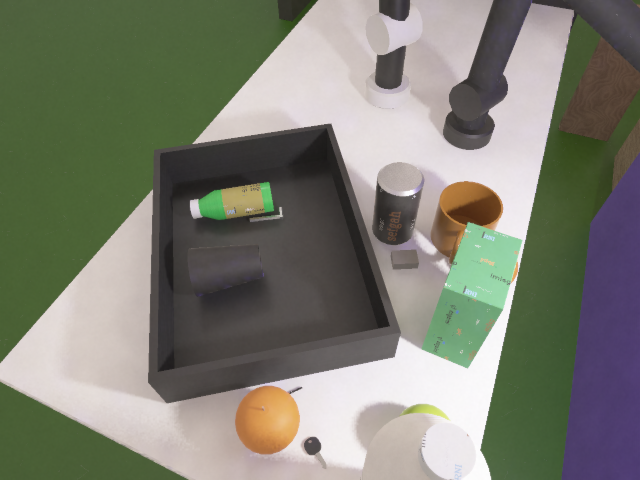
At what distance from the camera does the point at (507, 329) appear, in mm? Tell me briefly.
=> 1399 millimeters, roughly.
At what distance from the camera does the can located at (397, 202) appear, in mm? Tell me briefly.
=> 647 millimeters, roughly.
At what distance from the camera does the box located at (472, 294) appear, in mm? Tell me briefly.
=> 490 millimeters, roughly.
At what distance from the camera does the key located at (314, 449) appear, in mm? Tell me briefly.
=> 550 millimeters, roughly.
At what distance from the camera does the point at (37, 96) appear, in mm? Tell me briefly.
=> 2170 millimeters, roughly.
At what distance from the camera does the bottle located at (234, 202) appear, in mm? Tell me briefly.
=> 734 millimeters, roughly.
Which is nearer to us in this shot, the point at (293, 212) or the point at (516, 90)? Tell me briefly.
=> I'd say the point at (293, 212).
